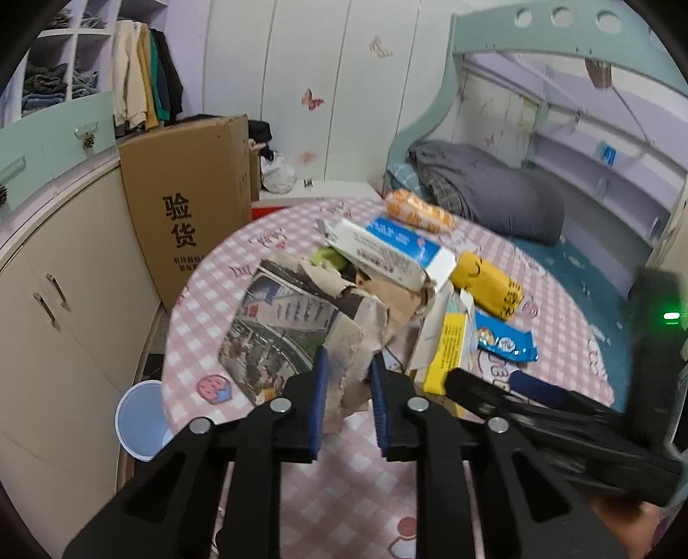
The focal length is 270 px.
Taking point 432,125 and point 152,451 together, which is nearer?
point 152,451

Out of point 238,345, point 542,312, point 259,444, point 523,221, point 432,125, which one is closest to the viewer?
point 259,444

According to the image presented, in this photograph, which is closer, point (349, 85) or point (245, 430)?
point (245, 430)

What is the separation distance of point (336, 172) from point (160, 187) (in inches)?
41.80

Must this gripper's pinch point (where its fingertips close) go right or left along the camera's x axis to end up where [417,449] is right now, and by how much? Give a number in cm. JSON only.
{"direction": "right", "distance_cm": 2.1}

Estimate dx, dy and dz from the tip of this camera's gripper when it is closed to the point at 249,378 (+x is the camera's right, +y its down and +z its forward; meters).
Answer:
(-0.071, 0.032, 0.047)

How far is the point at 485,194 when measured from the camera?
1.017 meters

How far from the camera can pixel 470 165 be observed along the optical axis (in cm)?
117.7

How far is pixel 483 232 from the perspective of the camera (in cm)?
45.7

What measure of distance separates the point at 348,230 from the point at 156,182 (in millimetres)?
830

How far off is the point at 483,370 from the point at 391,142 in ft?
5.103

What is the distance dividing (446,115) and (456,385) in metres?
1.736

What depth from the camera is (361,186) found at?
1.489 meters

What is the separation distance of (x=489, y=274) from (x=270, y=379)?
0.260 meters

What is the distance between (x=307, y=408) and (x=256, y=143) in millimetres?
1346

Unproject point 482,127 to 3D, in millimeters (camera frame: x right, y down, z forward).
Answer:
(937, -1096, 1396)

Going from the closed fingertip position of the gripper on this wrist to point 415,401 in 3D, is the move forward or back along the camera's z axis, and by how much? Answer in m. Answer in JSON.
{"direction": "back", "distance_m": 0.051}

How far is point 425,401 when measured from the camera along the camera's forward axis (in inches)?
3.11

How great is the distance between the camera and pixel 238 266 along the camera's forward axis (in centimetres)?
30.1

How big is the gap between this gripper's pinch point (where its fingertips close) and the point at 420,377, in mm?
71

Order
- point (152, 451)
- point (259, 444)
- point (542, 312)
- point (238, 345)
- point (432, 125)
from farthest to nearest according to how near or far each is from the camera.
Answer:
point (432, 125)
point (152, 451)
point (542, 312)
point (238, 345)
point (259, 444)

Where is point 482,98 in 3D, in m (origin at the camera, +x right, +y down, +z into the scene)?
(0.905, -1.259, 1.248)

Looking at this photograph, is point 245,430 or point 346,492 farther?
point 346,492

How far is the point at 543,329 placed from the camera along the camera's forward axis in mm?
271

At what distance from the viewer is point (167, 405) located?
160mm

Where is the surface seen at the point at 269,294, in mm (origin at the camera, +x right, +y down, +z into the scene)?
(-54, 5, 179)

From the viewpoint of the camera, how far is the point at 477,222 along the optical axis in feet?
3.460
